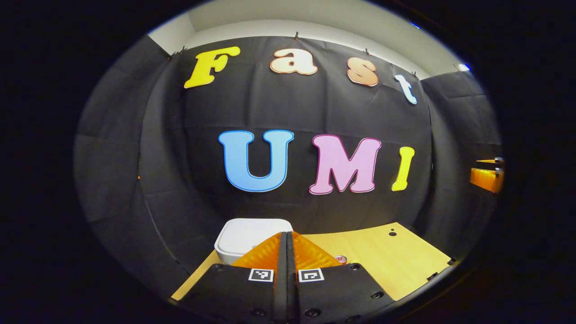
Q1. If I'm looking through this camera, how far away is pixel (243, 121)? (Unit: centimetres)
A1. 57.6 cm.

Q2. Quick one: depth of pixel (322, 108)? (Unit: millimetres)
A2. Close to 596 mm.

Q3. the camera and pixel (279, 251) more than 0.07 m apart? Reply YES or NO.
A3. YES

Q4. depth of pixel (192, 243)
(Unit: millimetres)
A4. Approximately 615 mm.

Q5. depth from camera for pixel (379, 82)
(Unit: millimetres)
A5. Roughly 564 mm.

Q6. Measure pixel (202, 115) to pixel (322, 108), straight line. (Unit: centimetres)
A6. roughly 56.4 cm

